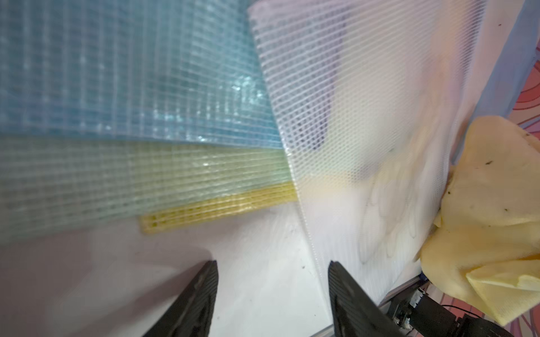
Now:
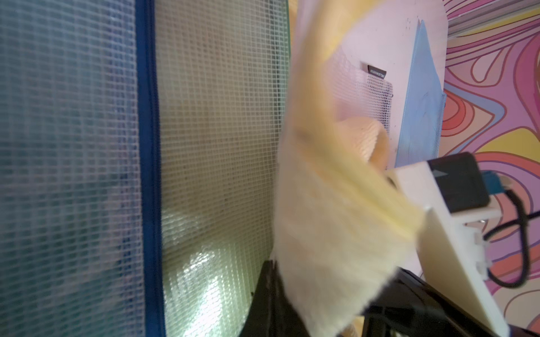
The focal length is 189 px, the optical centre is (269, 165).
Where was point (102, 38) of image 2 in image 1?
out of view
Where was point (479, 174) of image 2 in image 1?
moved
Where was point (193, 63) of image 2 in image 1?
out of view
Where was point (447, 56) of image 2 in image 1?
out of view
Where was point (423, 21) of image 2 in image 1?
out of view
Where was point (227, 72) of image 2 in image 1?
out of view
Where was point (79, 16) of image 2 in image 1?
out of view
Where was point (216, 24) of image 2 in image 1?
out of view
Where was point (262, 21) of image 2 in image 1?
out of view
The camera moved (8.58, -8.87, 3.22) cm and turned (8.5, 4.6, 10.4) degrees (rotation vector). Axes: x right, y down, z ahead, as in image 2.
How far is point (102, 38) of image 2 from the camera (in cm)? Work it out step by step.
Same point in image 1: out of view, so can't triangulate
Depth by eye ≈ 7.3 cm
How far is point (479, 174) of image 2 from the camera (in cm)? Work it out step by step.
Same point in image 1: it moved, so can't triangulate
Depth by eye ≈ 10.6 cm
